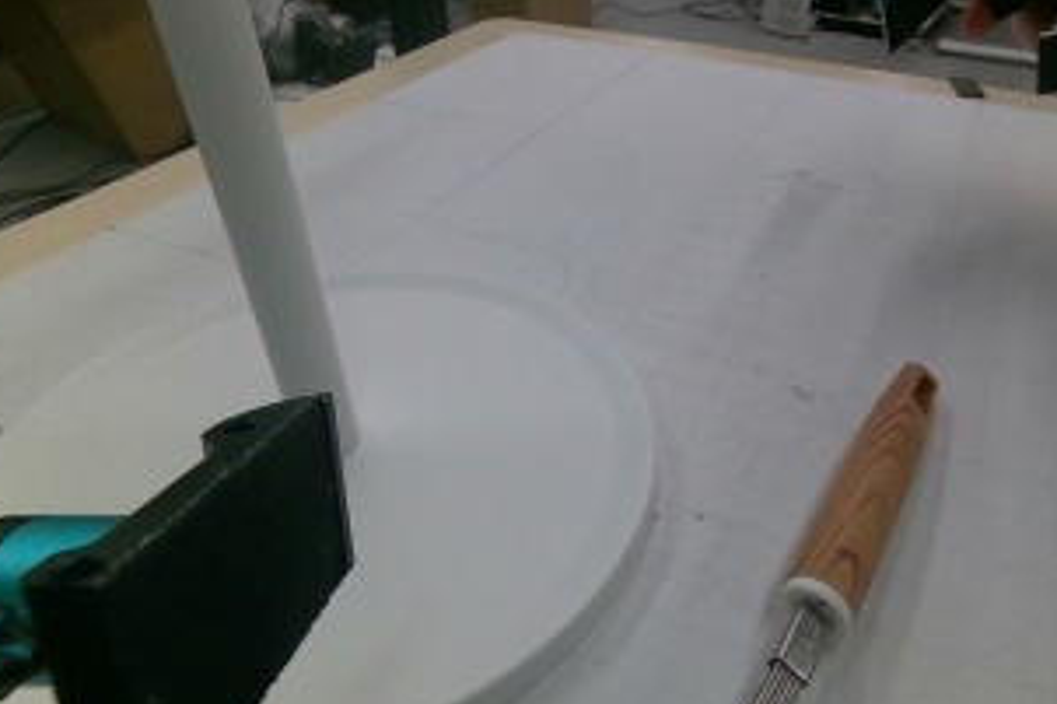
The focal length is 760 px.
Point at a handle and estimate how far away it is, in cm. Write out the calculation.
Pixel: (841, 551)
Edge pixels: (837, 475), (900, 507)
Span in the image = sqrt((900 - 837)^2 + (507 - 475)^2) = 71 px
True span ≈ 1.9 cm
Distance = focal length * true span / span in the image = 760 * 1.9 / 71 = 20.3 cm
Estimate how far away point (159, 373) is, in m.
0.265
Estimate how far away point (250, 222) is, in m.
0.186
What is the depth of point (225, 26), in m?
0.162
